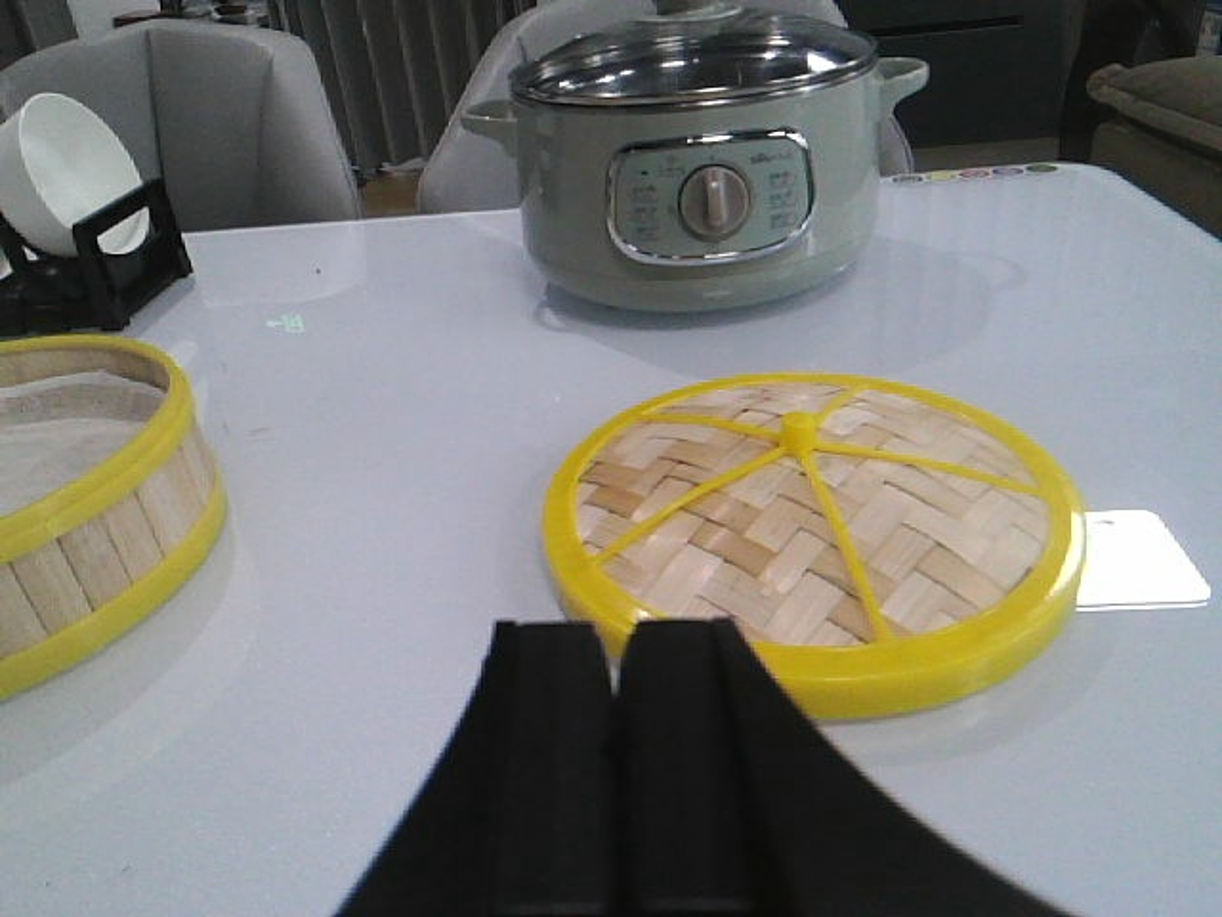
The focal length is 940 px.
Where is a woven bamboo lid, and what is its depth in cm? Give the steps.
Position in the image: (884, 535)
Endpoints: (547, 545), (1083, 545)
Size in the image = 1083 − 547 = 536 px
True size ≈ 20.6 cm
Distance = focal length × true size ÷ size in the image = 940 × 20.6 ÷ 536 = 36.1 cm
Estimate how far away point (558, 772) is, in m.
0.084
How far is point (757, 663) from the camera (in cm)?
10.1
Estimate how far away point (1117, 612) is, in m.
0.351
